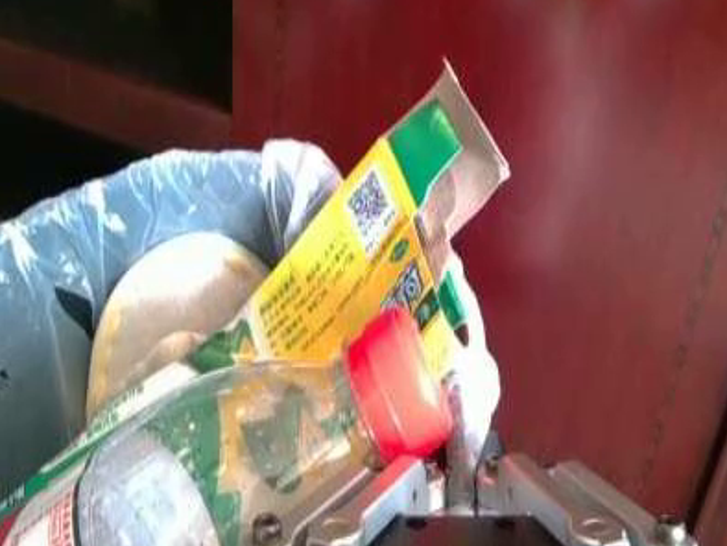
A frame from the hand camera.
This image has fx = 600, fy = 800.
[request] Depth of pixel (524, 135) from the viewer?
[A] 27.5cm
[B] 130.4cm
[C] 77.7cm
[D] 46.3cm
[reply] [D] 46.3cm
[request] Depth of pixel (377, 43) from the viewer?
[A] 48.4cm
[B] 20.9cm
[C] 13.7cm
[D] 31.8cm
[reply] [A] 48.4cm
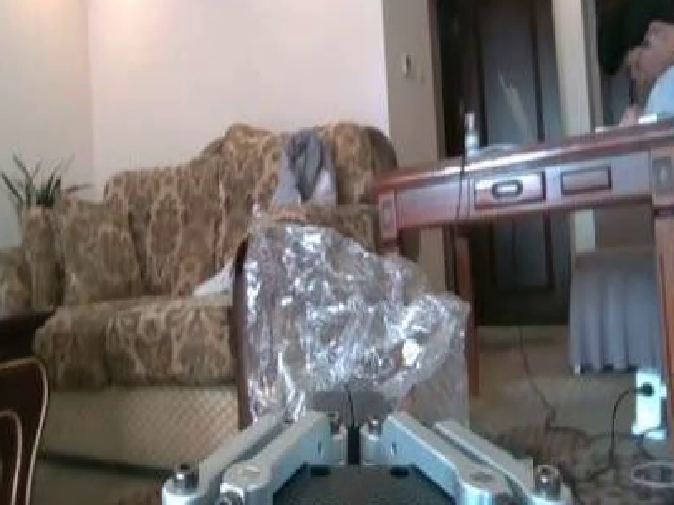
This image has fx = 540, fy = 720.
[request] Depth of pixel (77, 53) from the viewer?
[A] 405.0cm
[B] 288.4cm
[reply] [A] 405.0cm
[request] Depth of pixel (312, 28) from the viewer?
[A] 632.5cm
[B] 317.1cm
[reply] [B] 317.1cm
